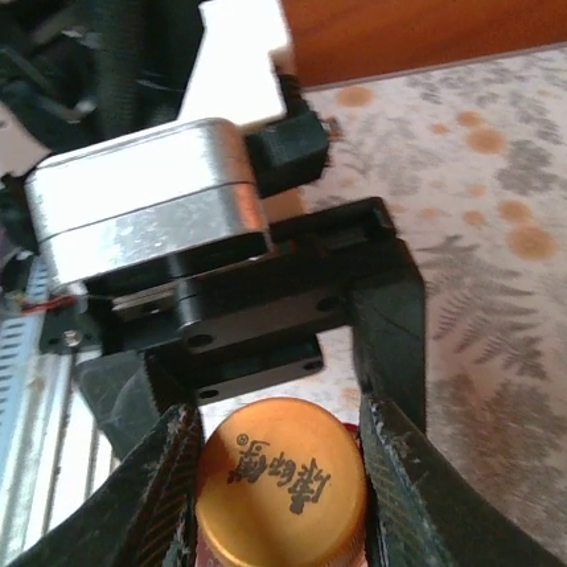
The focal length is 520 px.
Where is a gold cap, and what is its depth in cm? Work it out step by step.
Location: (282, 475)
Edge pixels: (198, 482), (365, 482)
Apparent size = 365 - 198 = 167 px
Real size: about 2.7 cm
Depth = focal length * real size / apparent size = 520 * 2.7 / 167 = 8.4 cm
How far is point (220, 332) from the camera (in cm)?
15.1
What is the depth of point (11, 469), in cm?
41.0
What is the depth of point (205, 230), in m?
0.09
